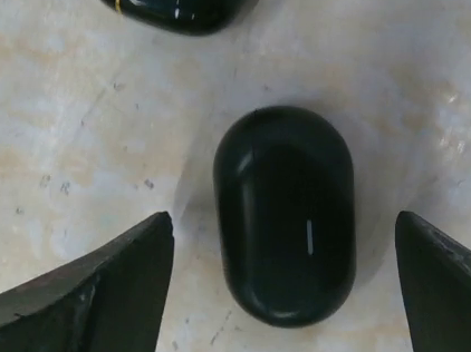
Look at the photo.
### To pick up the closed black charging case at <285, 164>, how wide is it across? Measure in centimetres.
about 3.8 cm

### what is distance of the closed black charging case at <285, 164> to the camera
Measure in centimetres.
about 12.7 cm

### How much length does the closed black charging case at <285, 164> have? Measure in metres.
about 0.064 m

